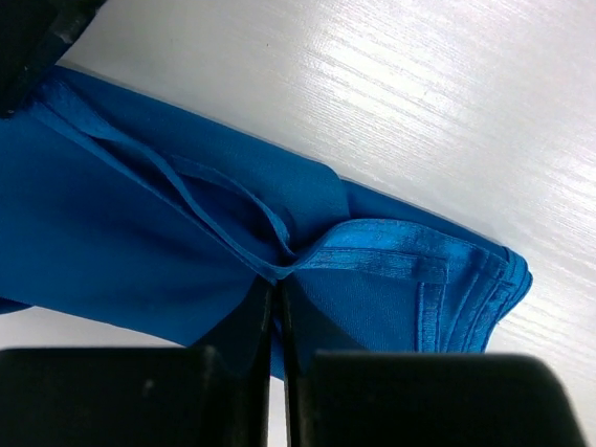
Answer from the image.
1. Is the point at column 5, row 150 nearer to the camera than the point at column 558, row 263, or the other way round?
the point at column 5, row 150
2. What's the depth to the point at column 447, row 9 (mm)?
roughly 125 millimetres
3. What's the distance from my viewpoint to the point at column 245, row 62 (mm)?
roughly 127 millimetres
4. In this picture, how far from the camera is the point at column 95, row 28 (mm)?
roughly 119 millimetres
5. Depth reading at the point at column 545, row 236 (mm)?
roughly 159 millimetres
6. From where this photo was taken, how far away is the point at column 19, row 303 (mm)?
roughly 152 millimetres
